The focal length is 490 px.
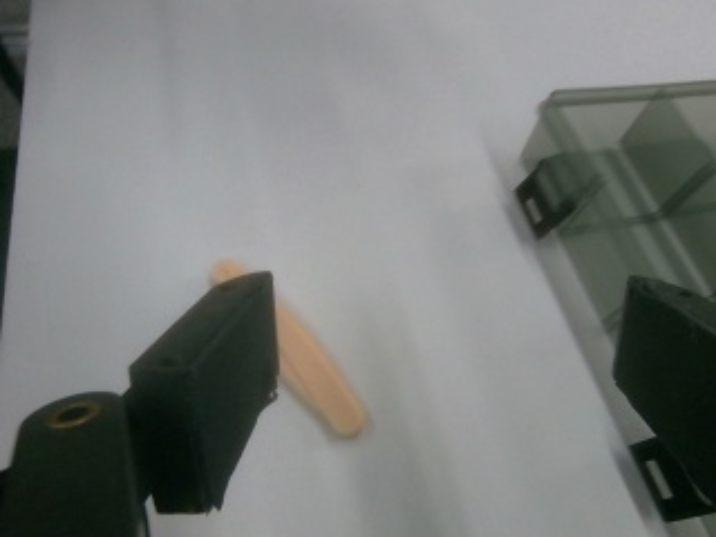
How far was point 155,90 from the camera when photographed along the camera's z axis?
0.786ft

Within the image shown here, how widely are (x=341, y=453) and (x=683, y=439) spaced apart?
0.115 metres

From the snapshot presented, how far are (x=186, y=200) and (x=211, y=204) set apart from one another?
0.010 m

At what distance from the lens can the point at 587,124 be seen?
228 mm

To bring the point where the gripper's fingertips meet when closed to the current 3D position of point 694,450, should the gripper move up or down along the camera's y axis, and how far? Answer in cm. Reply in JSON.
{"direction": "down", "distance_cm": 2.2}

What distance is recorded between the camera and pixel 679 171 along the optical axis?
0.216 metres

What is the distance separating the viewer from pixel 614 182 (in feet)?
0.787

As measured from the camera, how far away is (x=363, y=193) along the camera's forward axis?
222 millimetres

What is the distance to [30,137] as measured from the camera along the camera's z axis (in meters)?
0.219

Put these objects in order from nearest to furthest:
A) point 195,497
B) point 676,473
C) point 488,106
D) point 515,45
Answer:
point 195,497
point 676,473
point 488,106
point 515,45

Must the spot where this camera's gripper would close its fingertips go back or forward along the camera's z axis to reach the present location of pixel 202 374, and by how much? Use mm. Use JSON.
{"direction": "back", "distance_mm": 44}

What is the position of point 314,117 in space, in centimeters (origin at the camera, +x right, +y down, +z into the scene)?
(-2.1, -7.4, 24.2)

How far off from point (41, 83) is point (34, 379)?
0.141 meters

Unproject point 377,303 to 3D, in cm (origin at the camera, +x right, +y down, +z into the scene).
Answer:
(0.8, 1.4, 19.6)

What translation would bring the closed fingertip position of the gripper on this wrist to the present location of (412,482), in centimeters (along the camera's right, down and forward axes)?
(0.0, 6.6, 5.3)

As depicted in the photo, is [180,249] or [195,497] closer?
[195,497]

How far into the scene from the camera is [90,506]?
49 mm

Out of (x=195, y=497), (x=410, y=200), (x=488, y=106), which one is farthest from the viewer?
(x=488, y=106)

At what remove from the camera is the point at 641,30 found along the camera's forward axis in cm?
31.3

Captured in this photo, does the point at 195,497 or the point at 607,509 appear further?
the point at 607,509

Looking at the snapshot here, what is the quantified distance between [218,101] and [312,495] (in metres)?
0.182

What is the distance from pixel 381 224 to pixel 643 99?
0.141 m

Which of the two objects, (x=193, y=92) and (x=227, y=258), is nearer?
(x=227, y=258)

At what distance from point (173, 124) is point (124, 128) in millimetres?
21

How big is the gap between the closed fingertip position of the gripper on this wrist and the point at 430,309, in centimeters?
8.7

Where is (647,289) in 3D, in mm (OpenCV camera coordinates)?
(53, 4, 84)

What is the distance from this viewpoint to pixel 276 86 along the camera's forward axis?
0.819ft
